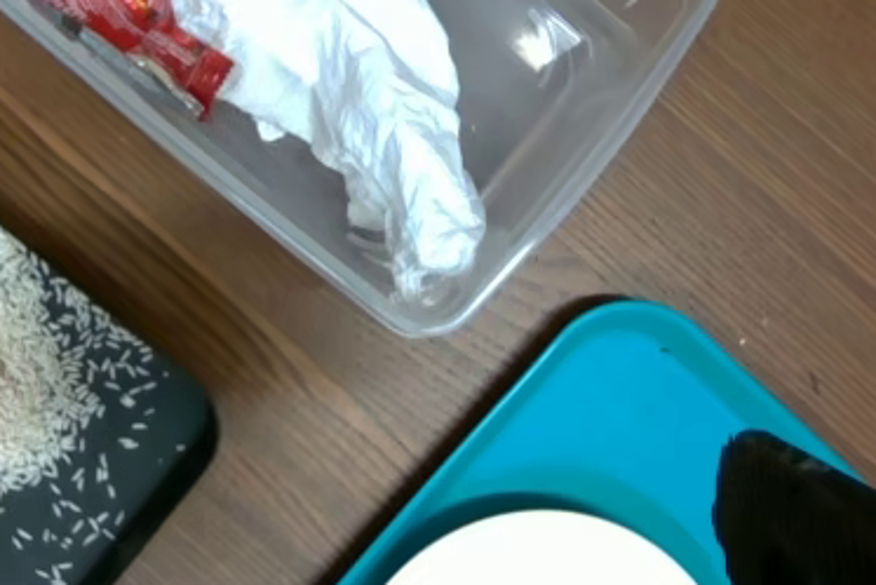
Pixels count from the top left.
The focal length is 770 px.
Measured against the claw, the white plate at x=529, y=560 lies right.
The approach-axis offset between the TCP and the white plate is 175 millimeters.
Aligning the fingers with the white plate, as seen in the wrist camera, takes a vertical move of 242 millimeters down.
